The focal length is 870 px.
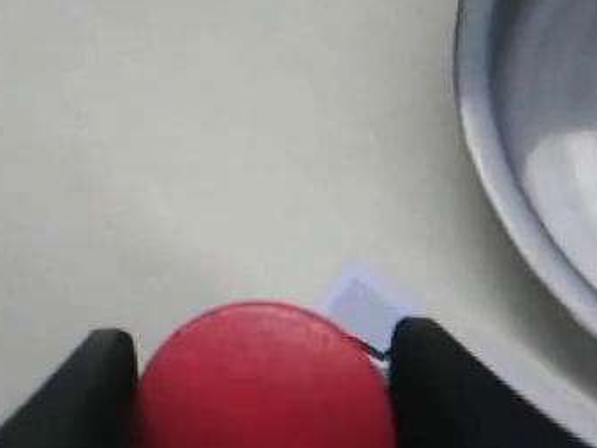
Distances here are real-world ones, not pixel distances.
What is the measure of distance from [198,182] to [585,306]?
11.2 cm

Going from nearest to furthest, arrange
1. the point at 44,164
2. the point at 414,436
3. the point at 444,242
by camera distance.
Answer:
the point at 414,436
the point at 444,242
the point at 44,164

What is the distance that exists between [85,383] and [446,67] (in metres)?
0.18

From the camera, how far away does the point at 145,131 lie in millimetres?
257

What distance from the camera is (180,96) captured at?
0.26 m

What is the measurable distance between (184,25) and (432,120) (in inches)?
3.21

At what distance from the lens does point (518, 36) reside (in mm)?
237

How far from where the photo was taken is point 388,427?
108 millimetres

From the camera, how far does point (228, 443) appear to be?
4.17 inches

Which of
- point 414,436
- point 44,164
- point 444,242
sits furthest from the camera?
point 44,164

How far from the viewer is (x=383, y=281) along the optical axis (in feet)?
0.78

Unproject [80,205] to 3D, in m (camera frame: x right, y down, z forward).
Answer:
(-0.065, -0.005, 0.253)

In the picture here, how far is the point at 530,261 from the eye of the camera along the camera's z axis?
190 millimetres

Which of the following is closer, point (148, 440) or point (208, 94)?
point (148, 440)

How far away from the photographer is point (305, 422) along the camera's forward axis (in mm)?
106

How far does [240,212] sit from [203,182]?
1.5 cm

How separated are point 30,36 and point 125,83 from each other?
3.8 cm

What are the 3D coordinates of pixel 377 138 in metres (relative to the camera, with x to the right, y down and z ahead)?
(0.022, -0.024, 0.248)

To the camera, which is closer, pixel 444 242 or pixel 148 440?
pixel 148 440

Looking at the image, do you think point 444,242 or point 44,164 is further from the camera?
point 44,164

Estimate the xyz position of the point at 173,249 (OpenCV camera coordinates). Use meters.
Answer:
(-0.036, 0.007, 0.247)

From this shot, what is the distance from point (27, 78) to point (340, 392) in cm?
19.5

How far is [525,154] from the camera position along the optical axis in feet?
0.77
